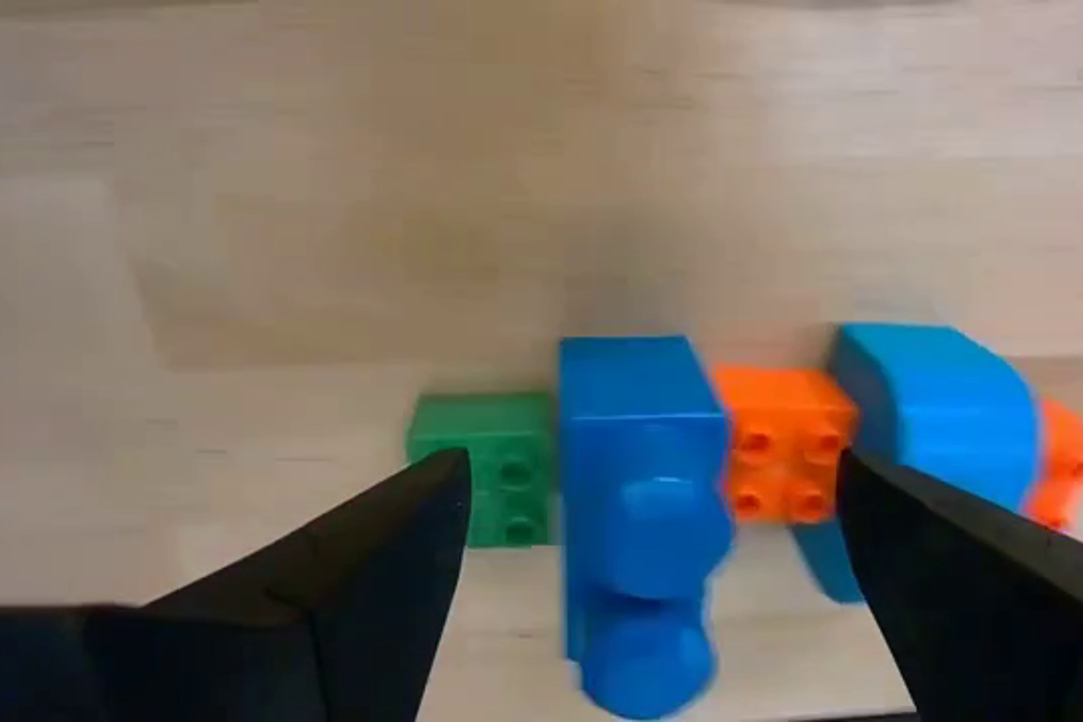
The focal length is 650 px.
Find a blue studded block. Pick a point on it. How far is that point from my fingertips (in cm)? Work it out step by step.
Where the fingertips would meet: at (660, 480), depth ≈ 11.0 cm
Blue studded block: at (638, 526), depth ≈ 11.0 cm
Forward = object depth - fingertip depth = 11.0 - 11.0 = 0.0 cm
Right of the fingertips ≈ -0.4 cm
Down from the fingertips ≈ 0.8 cm
Distance = √(forward² + right² + down²) = √(0.0² + (-0.4)² + 0.8²) = 0.9 cm
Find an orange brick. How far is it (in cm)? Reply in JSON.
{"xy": [777, 442], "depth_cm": 13.8}
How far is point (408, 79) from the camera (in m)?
0.131
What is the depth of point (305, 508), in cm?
17.8
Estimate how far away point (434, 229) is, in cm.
14.6
